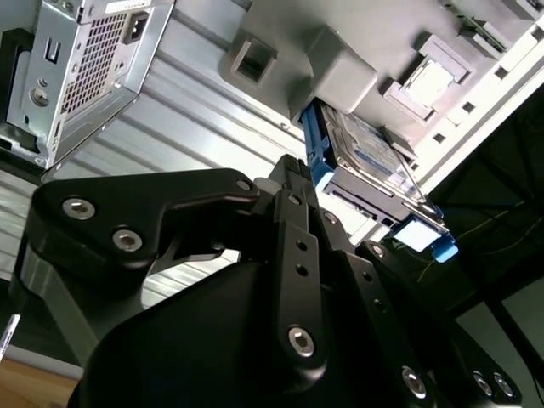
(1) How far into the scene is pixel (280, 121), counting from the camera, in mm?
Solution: around 354 millimeters
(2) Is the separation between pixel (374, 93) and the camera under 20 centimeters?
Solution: nope
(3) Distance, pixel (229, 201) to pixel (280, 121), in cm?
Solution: around 26.2 centimeters
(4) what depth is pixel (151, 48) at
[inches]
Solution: around 12.0 inches
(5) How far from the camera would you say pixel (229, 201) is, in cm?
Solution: around 10.7 centimeters
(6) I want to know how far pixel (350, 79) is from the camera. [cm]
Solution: around 18.7 centimeters
